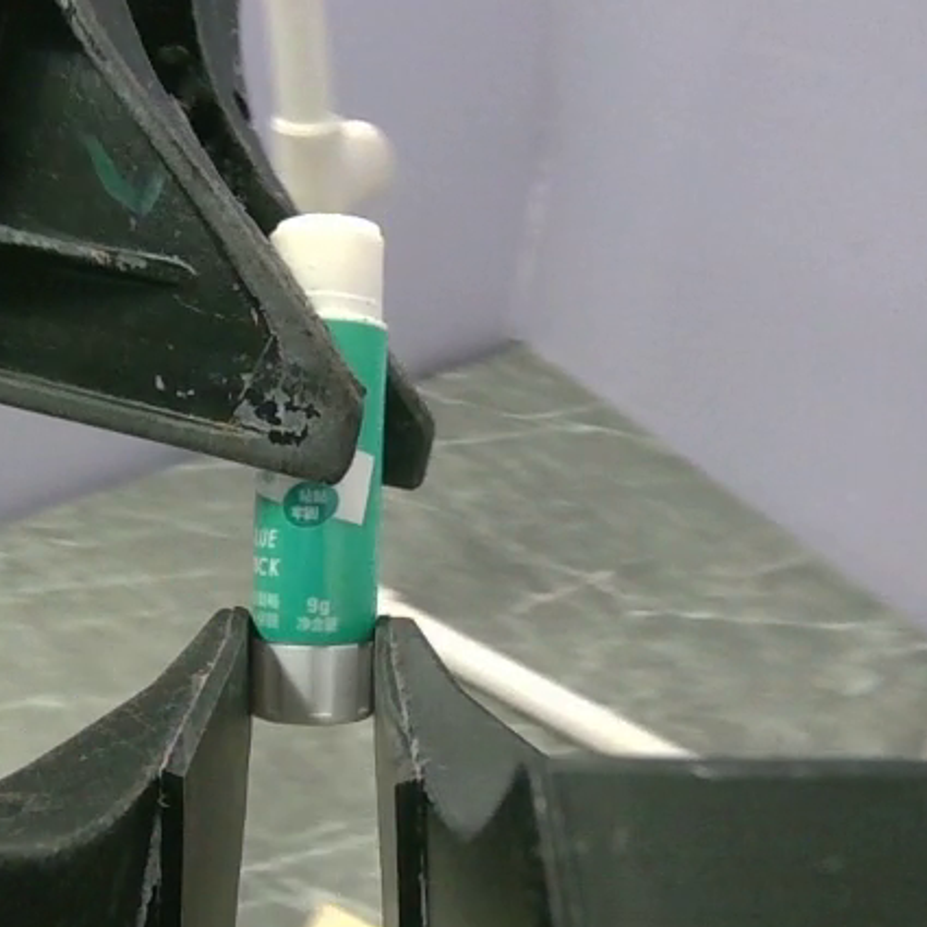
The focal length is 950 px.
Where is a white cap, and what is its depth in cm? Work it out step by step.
Location: (330, 245)
Endpoints: (327, 214), (327, 315)
Size in pixels = 315 − 214 = 101 px
Actual size ≈ 1.5 cm
Depth = focal length × actual size / size in pixels = 950 × 1.5 / 101 = 14.1 cm
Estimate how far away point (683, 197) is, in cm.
71.3
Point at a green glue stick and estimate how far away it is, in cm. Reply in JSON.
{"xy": [317, 518], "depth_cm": 13.8}
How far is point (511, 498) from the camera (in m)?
0.752
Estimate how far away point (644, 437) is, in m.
0.810
